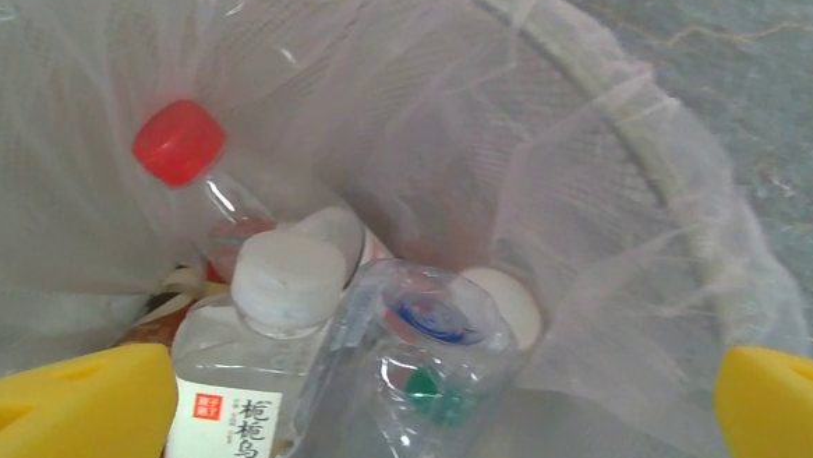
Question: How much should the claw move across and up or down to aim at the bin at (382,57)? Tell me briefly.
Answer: You'd go 2.1 cm left and 2.6 cm up.

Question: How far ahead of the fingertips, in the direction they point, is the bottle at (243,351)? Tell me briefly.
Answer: About 8.6 cm.

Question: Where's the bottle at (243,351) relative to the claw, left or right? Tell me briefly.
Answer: That's left.

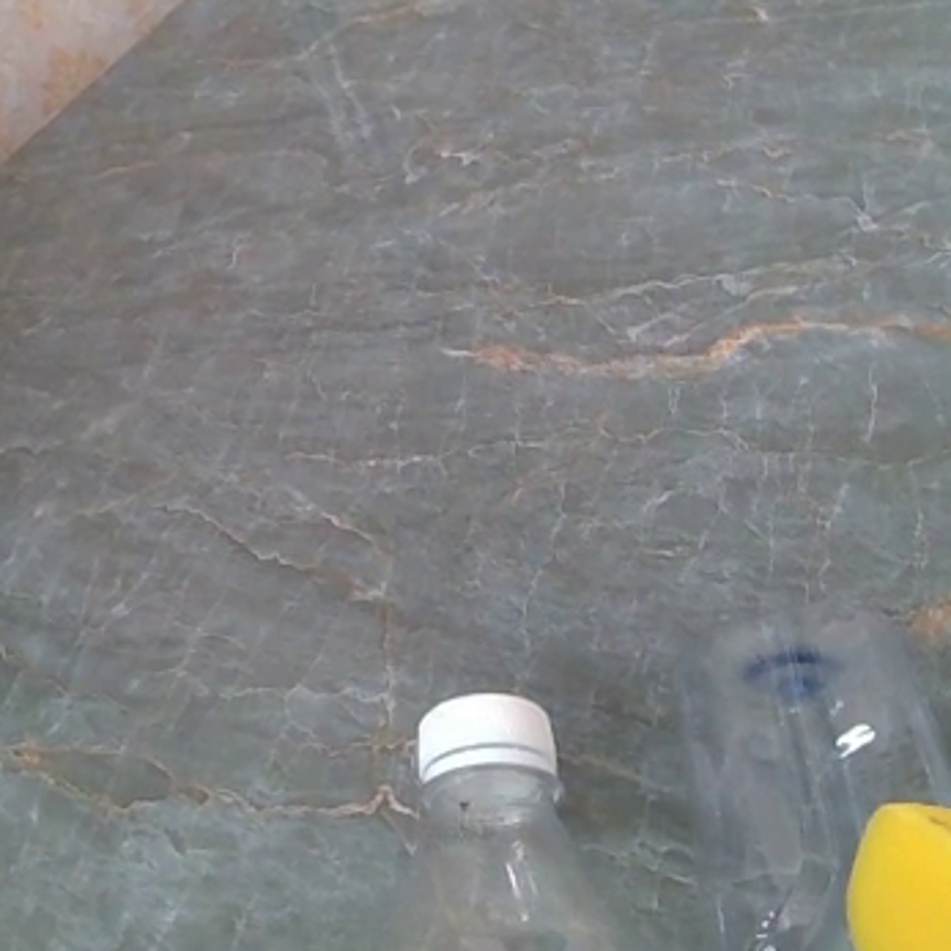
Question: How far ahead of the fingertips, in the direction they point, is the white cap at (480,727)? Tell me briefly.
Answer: About 12.3 cm.

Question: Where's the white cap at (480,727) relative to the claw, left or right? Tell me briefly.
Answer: That's right.

